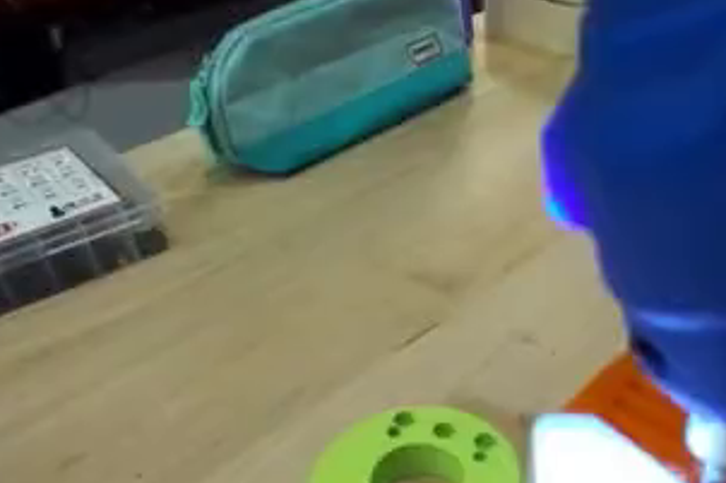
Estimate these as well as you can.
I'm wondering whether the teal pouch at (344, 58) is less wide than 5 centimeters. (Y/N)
N
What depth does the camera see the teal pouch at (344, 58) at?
That's 0.635 meters.
